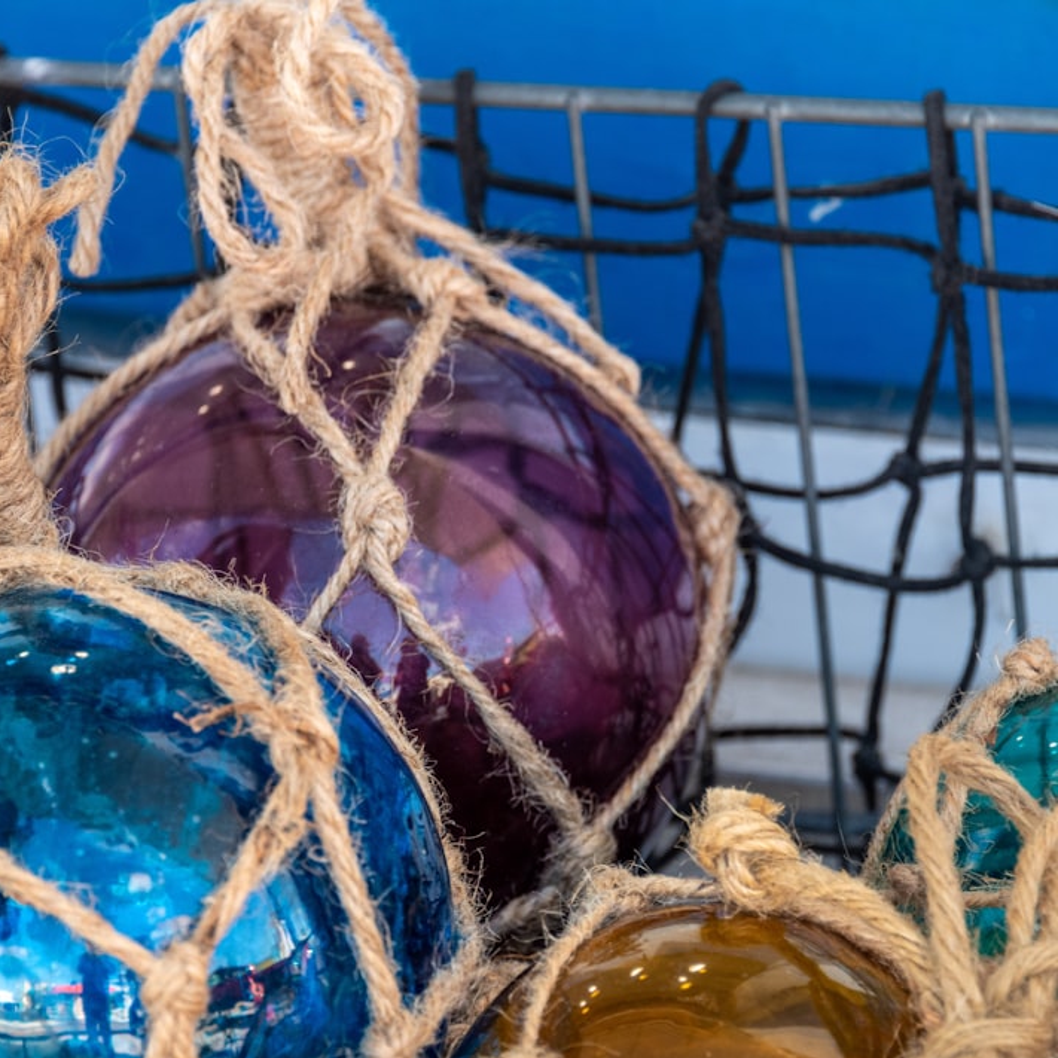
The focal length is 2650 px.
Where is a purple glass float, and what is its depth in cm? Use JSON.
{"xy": [475, 554], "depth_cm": 41.7}
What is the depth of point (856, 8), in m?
0.63
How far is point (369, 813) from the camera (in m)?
0.38
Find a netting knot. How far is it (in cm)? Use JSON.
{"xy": [375, 515], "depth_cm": 40.7}
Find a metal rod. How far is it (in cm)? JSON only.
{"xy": [810, 472], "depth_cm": 53.1}
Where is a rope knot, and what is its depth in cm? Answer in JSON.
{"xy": [741, 841], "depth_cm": 36.7}
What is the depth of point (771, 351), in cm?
67.6
